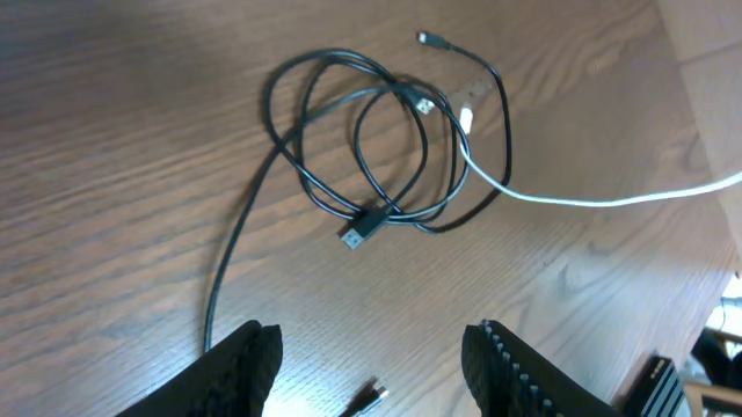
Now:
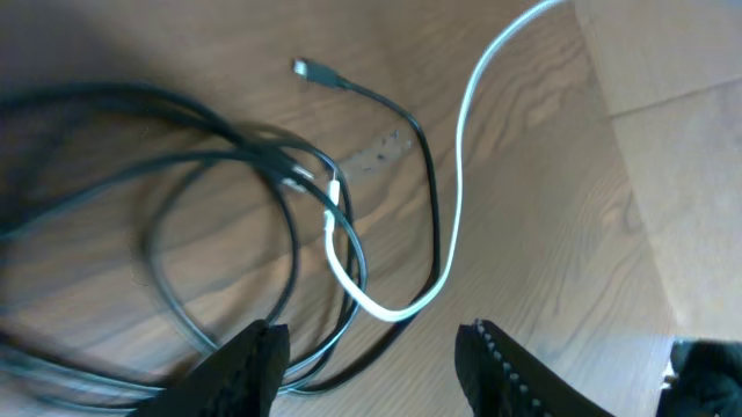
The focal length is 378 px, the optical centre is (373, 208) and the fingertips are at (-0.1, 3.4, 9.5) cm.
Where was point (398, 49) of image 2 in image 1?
[483, 20]
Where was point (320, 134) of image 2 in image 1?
[434, 80]
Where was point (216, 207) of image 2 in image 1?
[382, 119]
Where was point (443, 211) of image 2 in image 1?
[513, 133]
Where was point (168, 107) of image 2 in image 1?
[359, 63]
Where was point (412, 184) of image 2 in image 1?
[492, 113]
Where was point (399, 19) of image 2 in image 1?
out of view
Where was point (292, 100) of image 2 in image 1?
[417, 58]
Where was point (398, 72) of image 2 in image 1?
[482, 36]
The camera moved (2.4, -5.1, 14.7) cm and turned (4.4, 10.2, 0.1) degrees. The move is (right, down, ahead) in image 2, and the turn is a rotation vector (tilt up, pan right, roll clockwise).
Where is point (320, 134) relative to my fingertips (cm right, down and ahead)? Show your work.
In image 1: (434, 80)
Lens distortion: small
With the camera's turn undone = (434, 80) rotated by (-4.4, -10.2, -0.1) degrees = (365, 113)
Disparity in x = 365 - 320 = 45 px
Pixels from centre = 365 - 373 = -8 px
Depth = (focal length * move right - pixels from centre * move ahead) / disparity = (378 * 2.4 - (-8) * 14.7) / 45 = (907.2 - (-117.6)) / 45 = 1024.8 / 45 = 22.8 cm
Right of the camera = (x - centre x) * depth / focal length = (320 - 373) * 22.8 / 378 = -3.2 cm
Down from the camera = (y - centre y) * depth / focal length = (134 - 208) * 22.8 / 378 = -4.5 cm
From the fingertips = (right, down, depth) - fingertips = (-3.2, -4.5, 22.8) - (-0.1, 3.4, 9.5) = (-3.1, -7.9, 13.3) cm
If I closed now, would that point be between the fingertips? no
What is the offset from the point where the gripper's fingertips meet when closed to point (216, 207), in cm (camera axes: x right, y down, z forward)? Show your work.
In image 1: (382, 119)
Lens distortion: small
With the camera's turn undone = (382, 119) rotated by (-4.4, -10.2, -0.1) degrees = (314, 148)
Disparity in x = 314 - 216 = 98 px
Pixels from centre = 314 - 373 = -59 px
Depth = (focal length * move right - pixels from centre * move ahead) / disparity = (378 * 2.4 - (-59) * 14.7) / 98 = (907.2 - (-867.3)) / 98 = 1774.5 / 98 = 18.1 cm
Right of the camera = (x - centre x) * depth / focal length = (216 - 373) * 18.1 / 378 = -7.5 cm
Down from the camera = (y - centre y) * depth / focal length = (207 - 208) * 18.1 / 378 = 0.0 cm
From the fingertips = (right, down, depth) - fingertips = (-7.5, 0.0, 18.1) - (-0.1, 3.4, 9.5) = (-7.4, -3.4, 8.6) cm
If I closed now, would that point be between the fingertips? no
